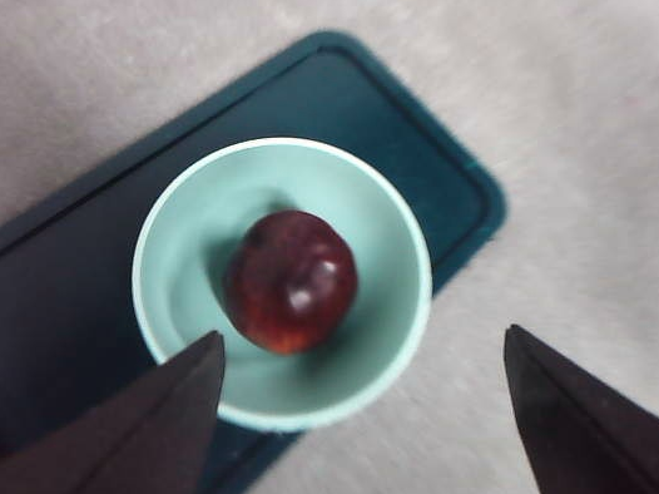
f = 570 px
Input: Is the gap between the fingertips and the red apple smaller than 20 cm? True or false?
Output: true
Input: Tell me the sideways offset of the black tray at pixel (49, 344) relative to the end effector. Report lengths in centimeters.
Output: left by 14 cm
Input: Question for the scene: gripper goes 6.2 cm ahead in its facing direction — is the black tray still beyond it? True or false?
Output: true
